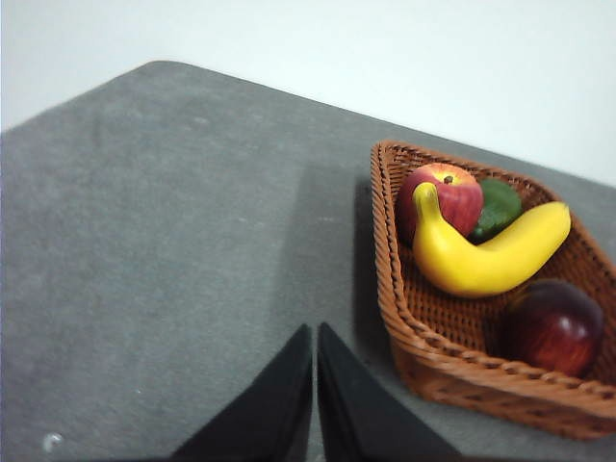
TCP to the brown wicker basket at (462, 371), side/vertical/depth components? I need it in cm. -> Right by 6.9 cm, down by 6.5 cm, forward by 6.8 cm
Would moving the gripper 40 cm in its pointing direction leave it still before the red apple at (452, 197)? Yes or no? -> No
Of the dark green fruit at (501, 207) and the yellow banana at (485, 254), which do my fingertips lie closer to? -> The yellow banana
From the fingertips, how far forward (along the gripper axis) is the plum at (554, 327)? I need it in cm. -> Around 11.5 cm
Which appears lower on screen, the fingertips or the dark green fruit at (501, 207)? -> The fingertips
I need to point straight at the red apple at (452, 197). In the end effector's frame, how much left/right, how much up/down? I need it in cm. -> Right by 10.6 cm, down by 2.4 cm
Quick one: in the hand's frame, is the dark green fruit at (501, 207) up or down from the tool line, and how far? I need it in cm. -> Down by 4.4 cm
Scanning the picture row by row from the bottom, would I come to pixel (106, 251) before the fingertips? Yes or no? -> No
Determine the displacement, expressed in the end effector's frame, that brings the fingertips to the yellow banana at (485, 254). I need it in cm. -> Right by 12.2 cm, down by 5.5 cm, forward by 18.5 cm
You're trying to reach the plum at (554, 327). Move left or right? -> Right
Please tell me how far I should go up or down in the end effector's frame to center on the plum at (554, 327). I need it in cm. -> Down by 7.1 cm
